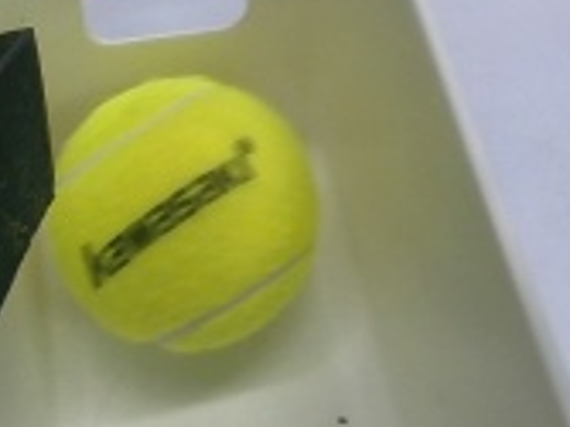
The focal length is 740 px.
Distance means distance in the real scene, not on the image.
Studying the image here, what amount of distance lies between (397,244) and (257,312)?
38mm

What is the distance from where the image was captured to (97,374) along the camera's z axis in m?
0.205

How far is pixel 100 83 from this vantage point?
195 mm

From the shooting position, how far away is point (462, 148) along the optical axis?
13.5cm

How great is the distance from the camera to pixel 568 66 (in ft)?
0.867

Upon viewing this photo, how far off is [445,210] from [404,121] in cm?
2.4

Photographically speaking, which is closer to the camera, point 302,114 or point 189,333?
point 189,333

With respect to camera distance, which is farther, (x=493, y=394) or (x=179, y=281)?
(x=179, y=281)

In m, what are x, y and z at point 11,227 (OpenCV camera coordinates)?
(-0.034, 0.002, 0.093)

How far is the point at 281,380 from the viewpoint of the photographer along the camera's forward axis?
0.208 meters

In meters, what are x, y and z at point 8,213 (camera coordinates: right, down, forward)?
(-0.034, 0.000, 0.092)

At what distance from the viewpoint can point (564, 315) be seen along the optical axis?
0.735ft

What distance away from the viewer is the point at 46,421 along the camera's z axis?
192 mm

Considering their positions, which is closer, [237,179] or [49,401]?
[237,179]

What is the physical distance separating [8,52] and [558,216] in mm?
191

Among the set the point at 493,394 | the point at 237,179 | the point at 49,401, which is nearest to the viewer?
the point at 493,394

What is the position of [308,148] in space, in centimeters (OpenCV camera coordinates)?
(0.7, -2.0, 22.1)

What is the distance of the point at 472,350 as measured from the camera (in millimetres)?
145

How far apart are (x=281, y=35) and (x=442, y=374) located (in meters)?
0.092

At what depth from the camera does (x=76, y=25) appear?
17.7 centimetres

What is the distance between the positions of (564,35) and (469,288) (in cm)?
16.6

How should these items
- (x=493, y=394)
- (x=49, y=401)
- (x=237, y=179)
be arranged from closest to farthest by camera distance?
(x=493, y=394), (x=237, y=179), (x=49, y=401)

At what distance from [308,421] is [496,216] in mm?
99
